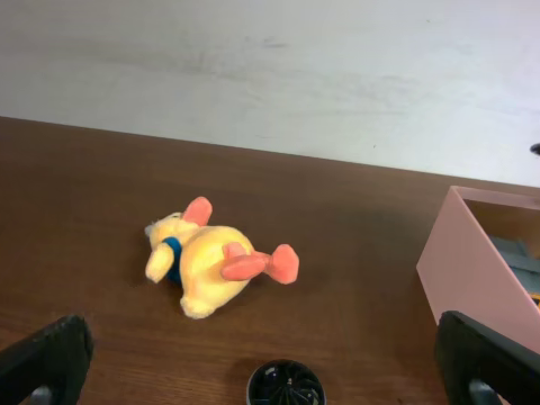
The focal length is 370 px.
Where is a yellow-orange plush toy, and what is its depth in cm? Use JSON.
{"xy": [205, 257], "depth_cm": 29.8}
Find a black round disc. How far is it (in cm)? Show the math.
Position in the image: (282, 383)
Edge pixels: (249, 382), (320, 382)
Size in pixels = 320 - 249 = 71 px
Physical size: about 4.8 cm
Depth = focal length * physical size / size in pixels = 370 * 4.8 / 71 = 25.0 cm
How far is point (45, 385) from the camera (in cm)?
7.8
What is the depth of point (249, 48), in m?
0.543
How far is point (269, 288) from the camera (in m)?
0.347
